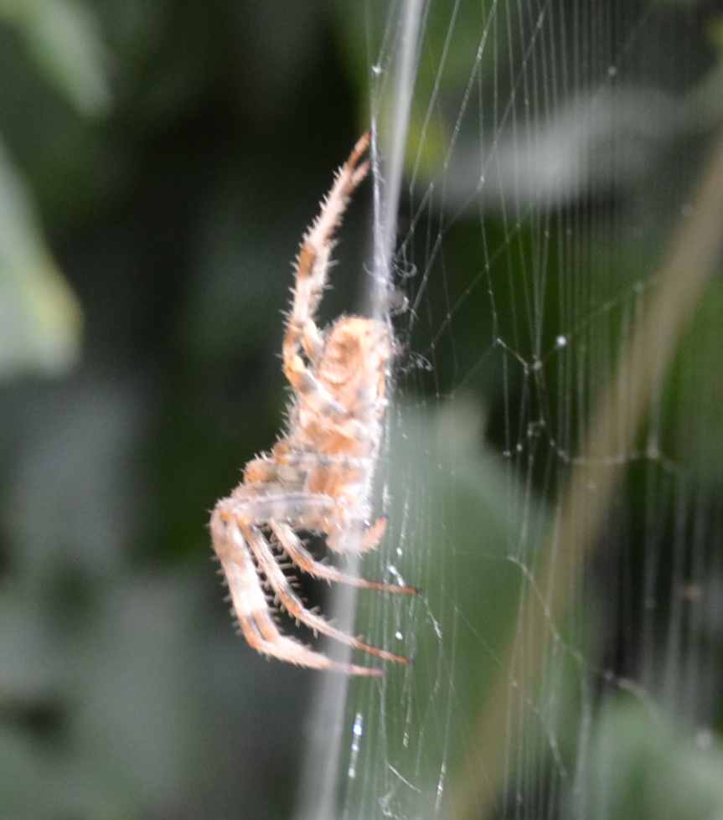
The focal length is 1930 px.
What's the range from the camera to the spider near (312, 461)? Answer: ~11.0 centimeters
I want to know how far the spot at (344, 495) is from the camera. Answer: ~11.0 centimeters
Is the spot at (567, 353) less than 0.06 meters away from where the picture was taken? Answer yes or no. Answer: no
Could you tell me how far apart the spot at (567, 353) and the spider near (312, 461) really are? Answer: ~4.0 centimeters
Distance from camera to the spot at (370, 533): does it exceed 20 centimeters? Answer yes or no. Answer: no
